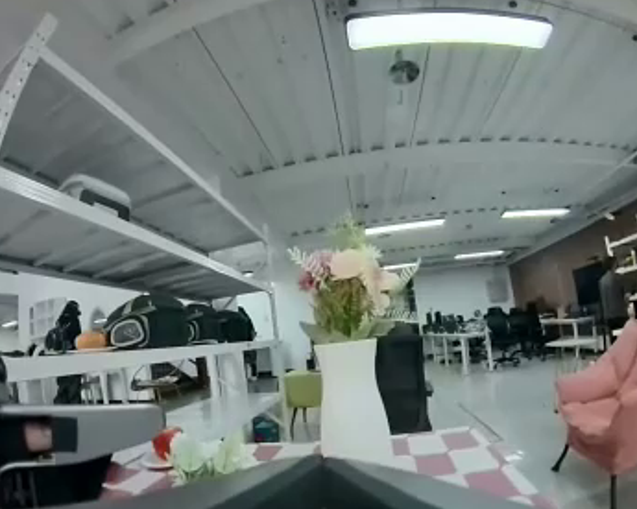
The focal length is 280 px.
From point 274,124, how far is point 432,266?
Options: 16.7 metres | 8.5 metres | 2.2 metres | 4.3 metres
4.3 metres
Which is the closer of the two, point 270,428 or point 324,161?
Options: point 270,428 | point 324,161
point 270,428
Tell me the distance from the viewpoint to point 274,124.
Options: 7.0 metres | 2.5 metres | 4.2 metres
2.5 metres
